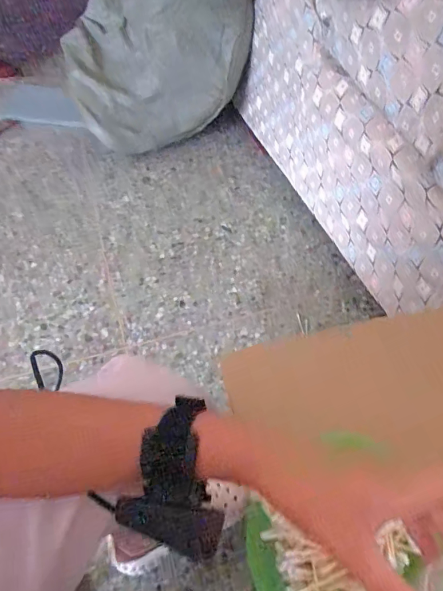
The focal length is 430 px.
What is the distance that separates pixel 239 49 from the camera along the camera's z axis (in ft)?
4.248

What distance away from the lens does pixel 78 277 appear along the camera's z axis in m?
1.129

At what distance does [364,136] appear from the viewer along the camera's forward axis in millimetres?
853

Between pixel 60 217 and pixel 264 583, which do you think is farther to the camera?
pixel 60 217

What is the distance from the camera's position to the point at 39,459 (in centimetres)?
29.8

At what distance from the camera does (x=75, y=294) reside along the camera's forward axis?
1.089 metres

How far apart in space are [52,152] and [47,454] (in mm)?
1354

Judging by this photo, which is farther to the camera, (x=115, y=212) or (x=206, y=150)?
(x=206, y=150)

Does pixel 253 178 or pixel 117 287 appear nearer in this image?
pixel 117 287

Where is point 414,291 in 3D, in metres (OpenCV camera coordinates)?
(0.392, -0.009, 0.850)

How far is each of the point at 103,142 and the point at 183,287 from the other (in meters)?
0.688

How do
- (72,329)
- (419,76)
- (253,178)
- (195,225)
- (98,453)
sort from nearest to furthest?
(98,453) < (419,76) < (72,329) < (195,225) < (253,178)

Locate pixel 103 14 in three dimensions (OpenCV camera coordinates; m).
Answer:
(-0.380, -0.906, 1.358)

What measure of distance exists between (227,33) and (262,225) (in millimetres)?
662

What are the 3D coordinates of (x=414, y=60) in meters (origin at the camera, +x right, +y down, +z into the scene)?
(0.318, -0.386, 0.677)

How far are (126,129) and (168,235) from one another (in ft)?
1.570

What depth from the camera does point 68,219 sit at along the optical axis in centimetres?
126.3

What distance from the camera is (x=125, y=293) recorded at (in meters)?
1.093

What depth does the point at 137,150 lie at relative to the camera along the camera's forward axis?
146.2 cm

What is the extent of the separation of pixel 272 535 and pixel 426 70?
69.8cm

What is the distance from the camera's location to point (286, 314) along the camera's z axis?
1.058 metres

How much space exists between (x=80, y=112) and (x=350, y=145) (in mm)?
925

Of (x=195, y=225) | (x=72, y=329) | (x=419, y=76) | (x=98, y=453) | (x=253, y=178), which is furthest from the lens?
(x=253, y=178)
